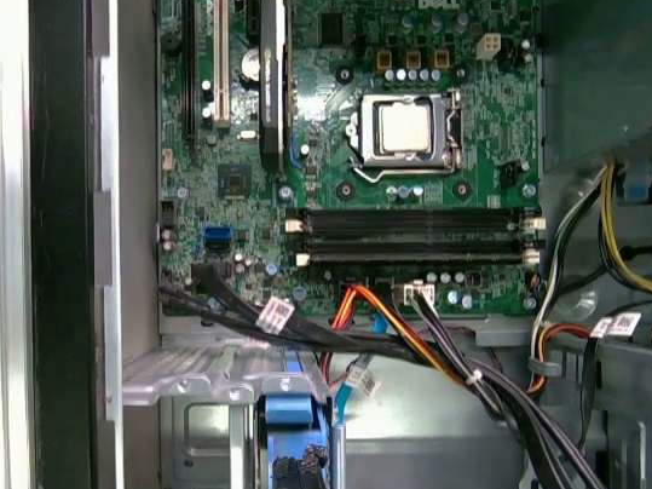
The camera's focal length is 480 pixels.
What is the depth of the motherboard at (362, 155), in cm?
31.0
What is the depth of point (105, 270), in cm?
15.8
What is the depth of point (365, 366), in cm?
27.4
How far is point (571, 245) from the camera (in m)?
0.32
